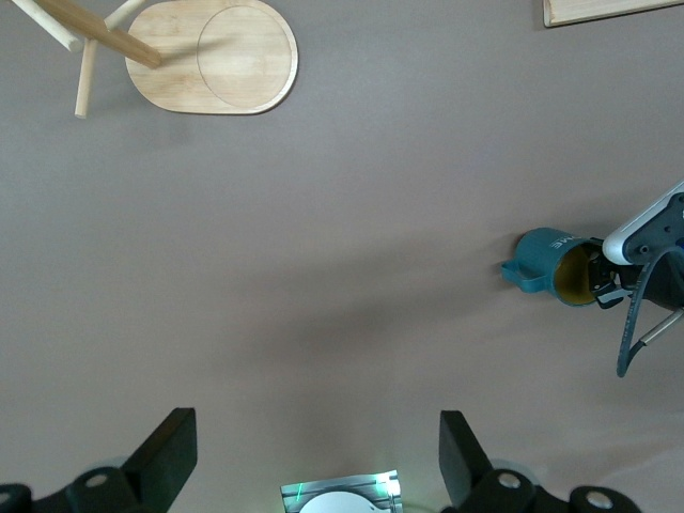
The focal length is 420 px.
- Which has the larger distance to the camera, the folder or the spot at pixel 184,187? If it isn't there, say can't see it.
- can't see it
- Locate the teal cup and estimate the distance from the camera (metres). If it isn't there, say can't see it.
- 557,268, 0.478m
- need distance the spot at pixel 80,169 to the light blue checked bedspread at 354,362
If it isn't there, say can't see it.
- can't see it
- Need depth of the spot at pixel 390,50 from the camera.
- 0.524m
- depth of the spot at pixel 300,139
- 0.550m
